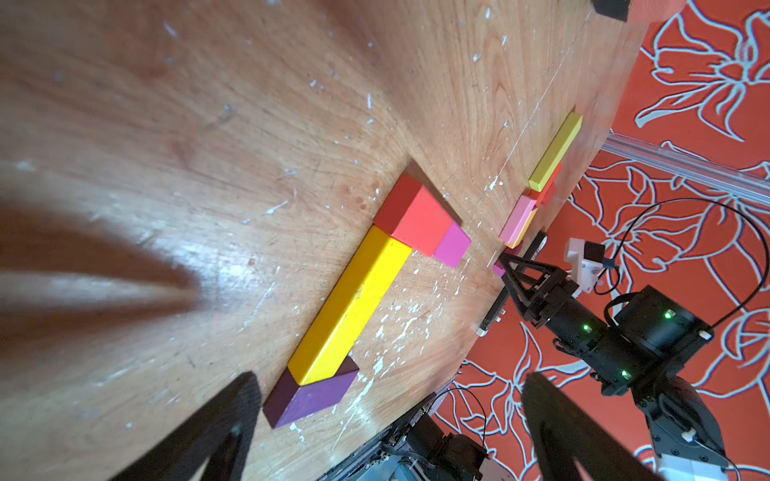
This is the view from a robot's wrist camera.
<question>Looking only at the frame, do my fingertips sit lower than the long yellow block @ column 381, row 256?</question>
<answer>Yes.</answer>
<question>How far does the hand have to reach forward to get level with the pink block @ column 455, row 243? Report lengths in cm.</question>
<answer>Close to 12.2 centimetres.</answer>
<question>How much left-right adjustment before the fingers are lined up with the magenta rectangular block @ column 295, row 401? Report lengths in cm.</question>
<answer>It comes to 5.2 centimetres left.</answer>
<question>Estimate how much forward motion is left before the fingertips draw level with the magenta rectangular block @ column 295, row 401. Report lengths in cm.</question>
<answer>Looks like 3.2 centimetres.</answer>
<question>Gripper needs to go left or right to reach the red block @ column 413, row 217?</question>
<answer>Should be right.</answer>
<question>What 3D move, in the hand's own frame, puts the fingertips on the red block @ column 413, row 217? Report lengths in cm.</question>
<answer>It's 1.3 centimetres right, 2.9 centimetres up and 7.1 centimetres forward in the gripper's frame.</answer>
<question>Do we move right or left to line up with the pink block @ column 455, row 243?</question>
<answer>That's right.</answer>
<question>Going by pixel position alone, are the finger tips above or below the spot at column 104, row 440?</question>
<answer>The finger tips appear above the spot at column 104, row 440 in the picture.</answer>
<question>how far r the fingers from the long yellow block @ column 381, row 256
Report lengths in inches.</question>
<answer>2.4 inches.</answer>
